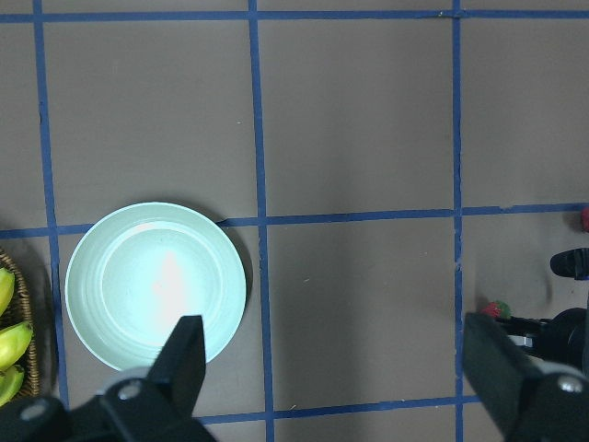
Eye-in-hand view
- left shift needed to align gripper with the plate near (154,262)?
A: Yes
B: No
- A
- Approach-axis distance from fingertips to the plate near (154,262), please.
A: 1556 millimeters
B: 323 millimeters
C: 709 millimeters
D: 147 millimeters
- B
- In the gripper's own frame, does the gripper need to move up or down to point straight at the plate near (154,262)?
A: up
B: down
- B
